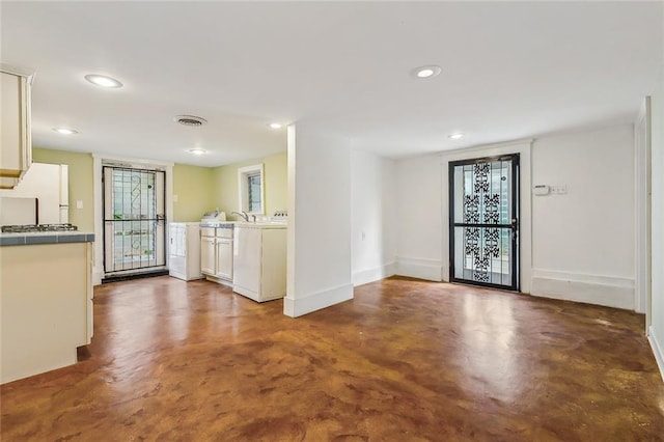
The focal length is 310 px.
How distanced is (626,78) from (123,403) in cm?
404

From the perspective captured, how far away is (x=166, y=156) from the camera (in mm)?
5355

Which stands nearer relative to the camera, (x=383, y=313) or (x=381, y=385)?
(x=381, y=385)

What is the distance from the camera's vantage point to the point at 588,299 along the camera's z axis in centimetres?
385

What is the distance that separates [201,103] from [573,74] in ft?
9.70

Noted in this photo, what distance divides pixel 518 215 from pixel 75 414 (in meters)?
4.92

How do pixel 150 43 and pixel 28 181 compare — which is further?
pixel 28 181

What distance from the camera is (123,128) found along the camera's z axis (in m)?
3.63

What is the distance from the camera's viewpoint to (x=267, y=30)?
1.70 metres

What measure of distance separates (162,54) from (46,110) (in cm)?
198

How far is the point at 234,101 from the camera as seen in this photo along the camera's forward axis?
109 inches

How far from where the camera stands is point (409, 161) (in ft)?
18.2

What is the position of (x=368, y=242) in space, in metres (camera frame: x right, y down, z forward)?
(0.60, 0.35, 5.11)

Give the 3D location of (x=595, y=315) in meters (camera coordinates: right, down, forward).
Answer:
(2.85, 1.03, 3.39)

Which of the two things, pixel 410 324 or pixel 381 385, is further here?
pixel 410 324

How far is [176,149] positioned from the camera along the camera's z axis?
487cm

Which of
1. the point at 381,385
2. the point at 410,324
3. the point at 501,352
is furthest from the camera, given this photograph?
the point at 410,324

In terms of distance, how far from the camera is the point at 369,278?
200 inches

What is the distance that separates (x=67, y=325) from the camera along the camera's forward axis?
7.52 feet

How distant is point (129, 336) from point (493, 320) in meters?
3.57

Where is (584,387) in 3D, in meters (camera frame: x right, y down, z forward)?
(1.62, 1.07, 2.00)

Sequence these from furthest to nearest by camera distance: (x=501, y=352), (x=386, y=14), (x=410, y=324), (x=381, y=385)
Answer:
(x=410, y=324) > (x=501, y=352) > (x=381, y=385) > (x=386, y=14)

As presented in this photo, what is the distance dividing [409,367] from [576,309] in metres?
2.65
